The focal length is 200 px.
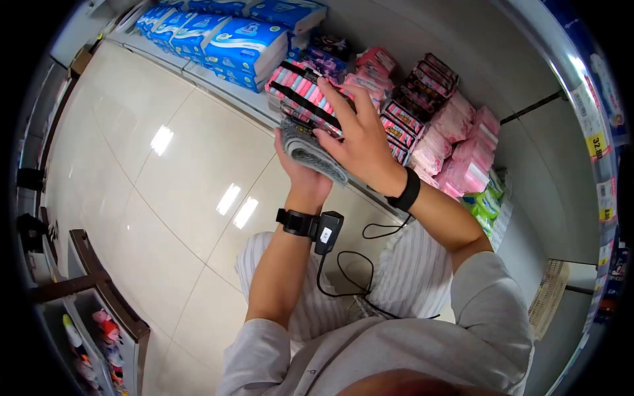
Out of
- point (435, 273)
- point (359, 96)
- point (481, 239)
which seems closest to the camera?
point (359, 96)

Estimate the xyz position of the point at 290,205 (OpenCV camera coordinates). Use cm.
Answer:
(-5.4, 1.2, 31.7)

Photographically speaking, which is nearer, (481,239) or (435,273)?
(481,239)

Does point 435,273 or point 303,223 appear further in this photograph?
point 435,273

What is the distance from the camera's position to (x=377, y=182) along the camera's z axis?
11.02 inches

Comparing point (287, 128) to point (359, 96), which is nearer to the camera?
point (359, 96)

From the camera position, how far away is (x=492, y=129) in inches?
17.20

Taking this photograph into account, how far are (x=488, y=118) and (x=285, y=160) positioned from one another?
2.031 ft

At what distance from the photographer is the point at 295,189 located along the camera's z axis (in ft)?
1.029

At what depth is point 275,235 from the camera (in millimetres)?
319

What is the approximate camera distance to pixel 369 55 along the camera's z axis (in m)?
0.539

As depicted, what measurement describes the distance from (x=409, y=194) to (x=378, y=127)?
105mm

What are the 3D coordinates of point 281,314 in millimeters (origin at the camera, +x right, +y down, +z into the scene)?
(-74, 202, 302)

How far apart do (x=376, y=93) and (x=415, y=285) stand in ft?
1.787

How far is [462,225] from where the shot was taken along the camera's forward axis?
27.8 centimetres

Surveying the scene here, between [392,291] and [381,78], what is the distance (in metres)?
0.629

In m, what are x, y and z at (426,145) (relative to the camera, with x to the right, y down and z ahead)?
(0.306, -0.157, 0.542)

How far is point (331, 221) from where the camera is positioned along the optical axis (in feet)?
1.006

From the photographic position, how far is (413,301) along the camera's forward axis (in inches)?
15.34

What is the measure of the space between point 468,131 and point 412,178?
382 millimetres

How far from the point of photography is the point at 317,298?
0.396m

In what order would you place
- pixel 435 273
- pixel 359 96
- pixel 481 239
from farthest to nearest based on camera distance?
pixel 435 273 → pixel 481 239 → pixel 359 96

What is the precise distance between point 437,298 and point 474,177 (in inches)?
12.33
